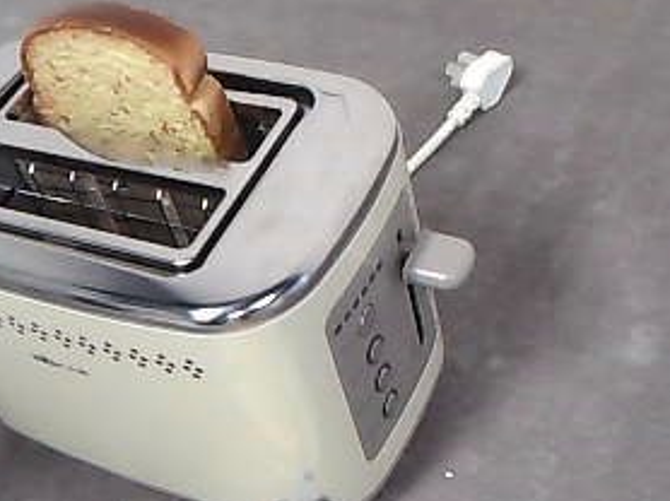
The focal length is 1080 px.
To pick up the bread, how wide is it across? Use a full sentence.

The true width of the bread is 67 mm.

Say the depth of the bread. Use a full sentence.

The bread lies at roughly 488 mm from the camera.

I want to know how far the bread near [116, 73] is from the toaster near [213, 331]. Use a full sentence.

The Euclidean distance from the bread near [116, 73] to the toaster near [213, 331] measures 144 mm.

